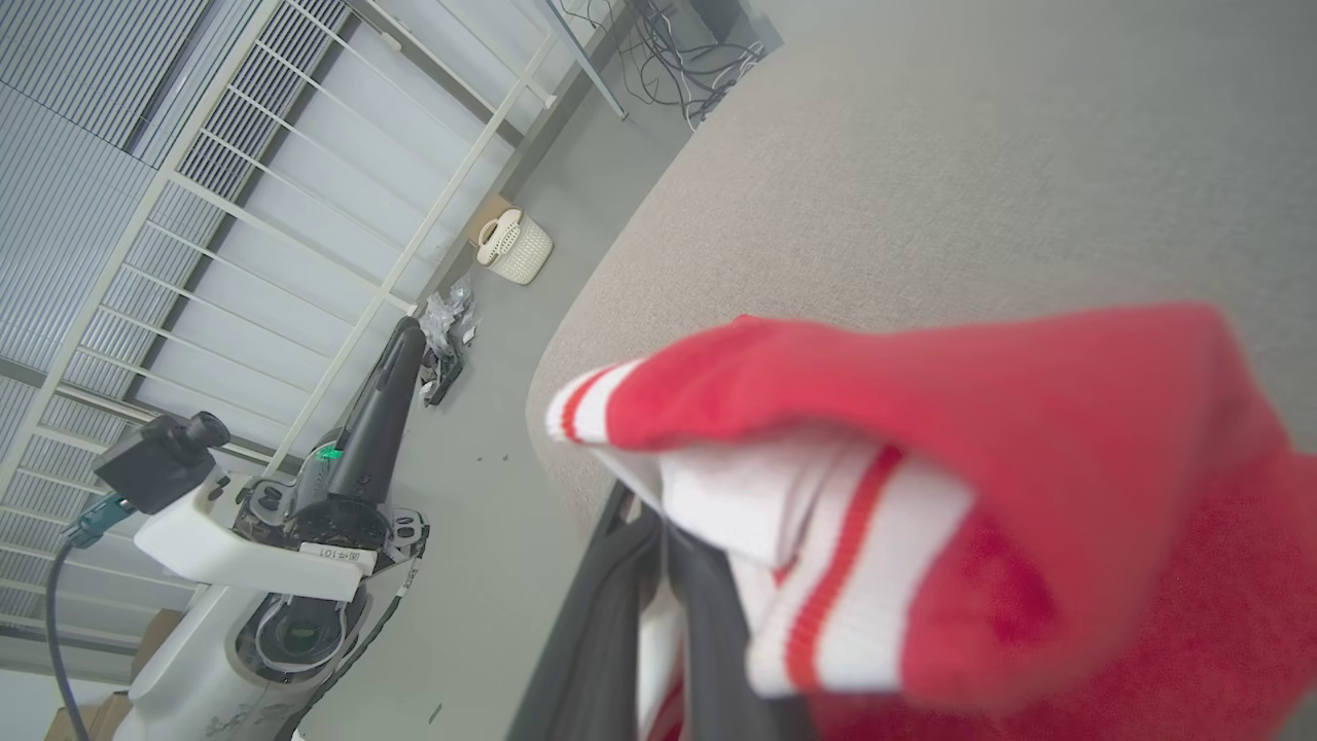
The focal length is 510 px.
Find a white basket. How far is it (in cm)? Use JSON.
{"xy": [514, 245], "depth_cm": 145.4}
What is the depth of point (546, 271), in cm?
154.1
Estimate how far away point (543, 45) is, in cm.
191.4
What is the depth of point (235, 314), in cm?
178.9
